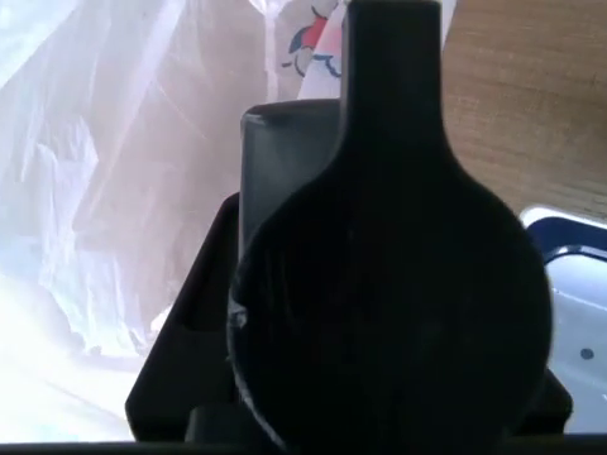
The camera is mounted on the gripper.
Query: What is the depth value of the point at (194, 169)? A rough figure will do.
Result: Maybe 11 in.
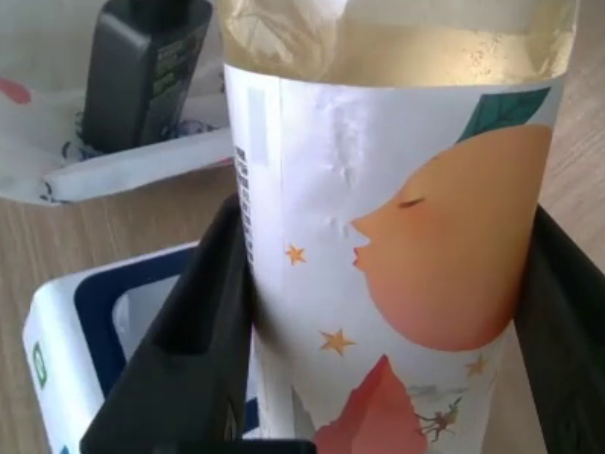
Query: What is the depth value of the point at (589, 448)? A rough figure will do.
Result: Maybe 3 in.
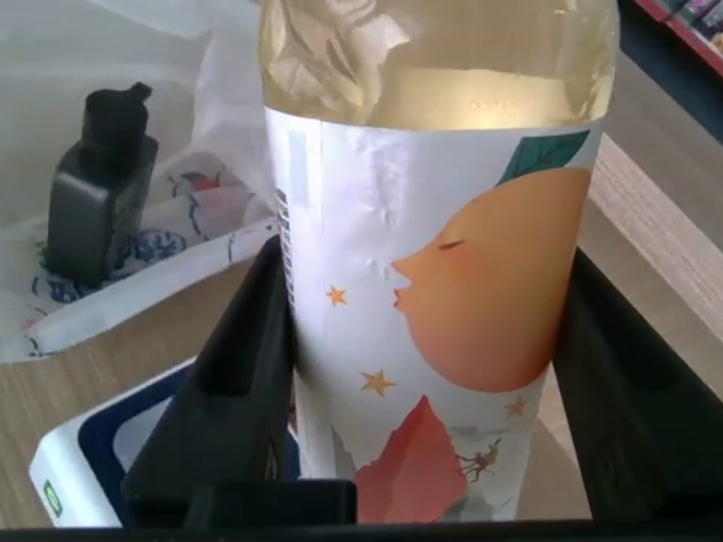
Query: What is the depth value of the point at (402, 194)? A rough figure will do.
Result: Maybe 3 in.
